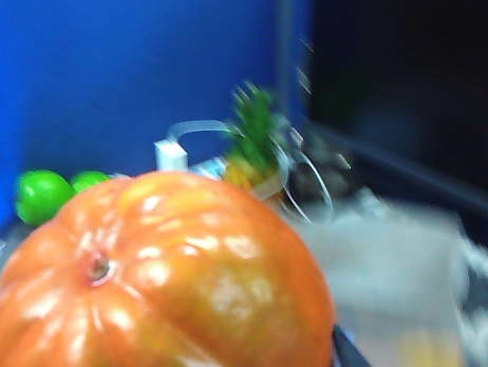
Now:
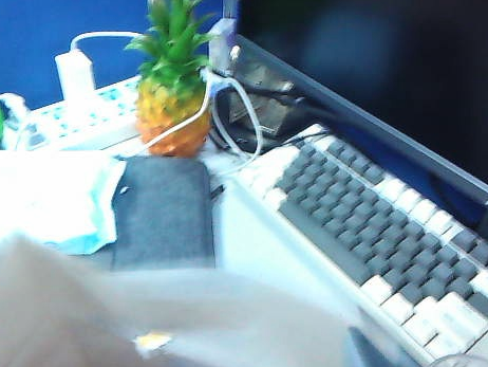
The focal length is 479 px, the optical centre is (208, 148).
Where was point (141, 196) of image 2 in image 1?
hidden
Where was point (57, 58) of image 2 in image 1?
[156, 143]
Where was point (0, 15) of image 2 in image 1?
[121, 113]
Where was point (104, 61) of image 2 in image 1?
[189, 149]
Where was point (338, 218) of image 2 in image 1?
hidden
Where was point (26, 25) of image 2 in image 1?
[137, 121]
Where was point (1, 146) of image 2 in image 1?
hidden
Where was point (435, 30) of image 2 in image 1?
[462, 102]
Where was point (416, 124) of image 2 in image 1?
[457, 170]
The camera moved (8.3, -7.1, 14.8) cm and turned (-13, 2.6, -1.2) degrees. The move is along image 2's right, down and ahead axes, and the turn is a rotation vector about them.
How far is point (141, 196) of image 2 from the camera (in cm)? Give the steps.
In image 1: hidden, so can't triangulate
Estimated depth ≈ 56.2 cm
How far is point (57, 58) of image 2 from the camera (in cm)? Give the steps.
In image 1: (156, 143)
Lens distortion: small
With the camera's turn undone = (156, 143) rotated by (13, -2.6, 1.2) degrees = (133, 30)
Shift in x = 133 − 57 = 76 px
Pixels from centre = 133 − 208 = -75 px
Depth = (focal length × move right − pixels from centre × move ahead) / shift = (479 × 8.3 − (-75) × 14.8) / 76 = (3975.7 − (-1110)) / 76 = 5085.7 / 76 = 66.9 cm
